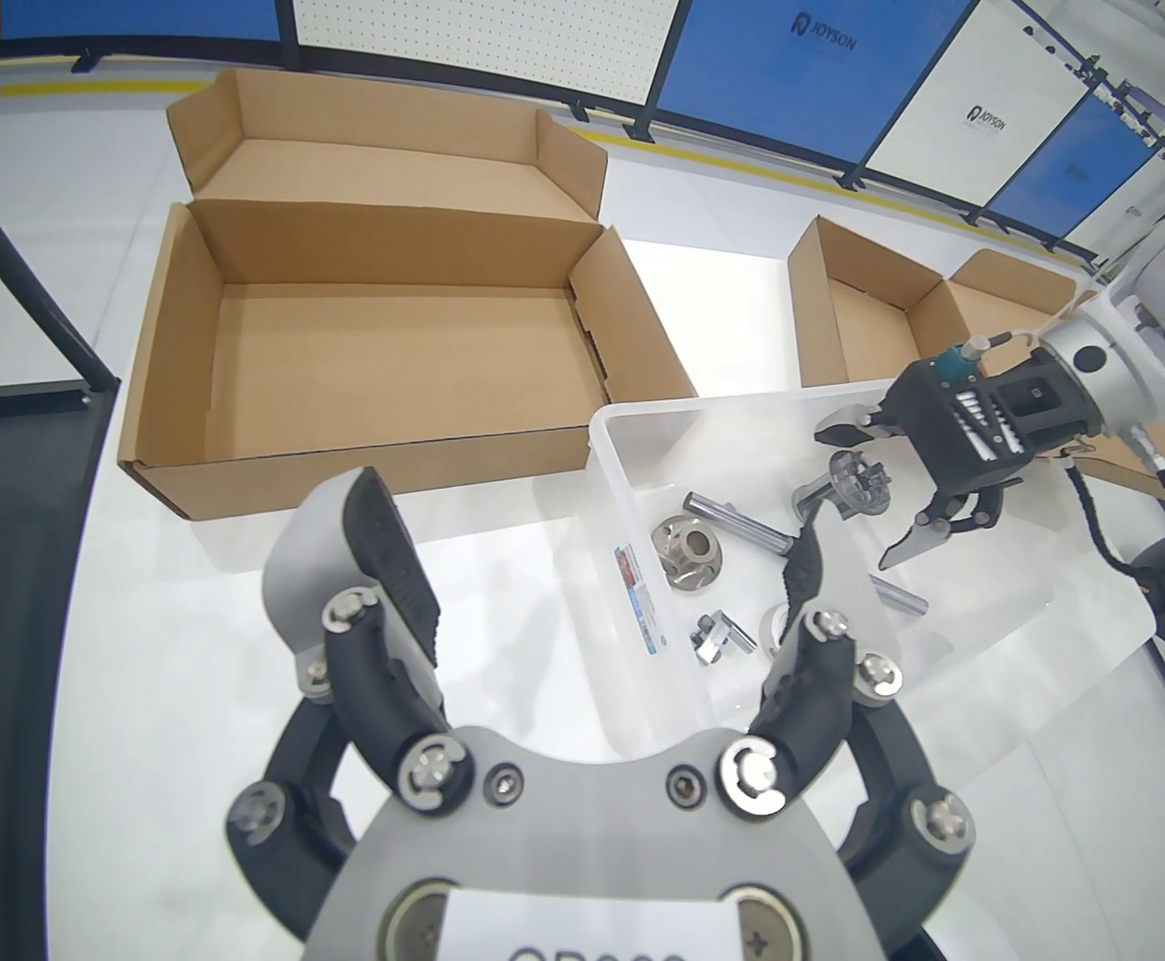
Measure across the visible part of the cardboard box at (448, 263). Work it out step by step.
Real span ≈ 33.2 cm
Opposite edges: (148, 304), (619, 240)
Apparent span = √((619 - 148)² + (304 - 240)²) = 475 px
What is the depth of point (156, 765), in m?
0.195
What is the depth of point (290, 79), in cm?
37.8
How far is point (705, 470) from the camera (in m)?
0.358
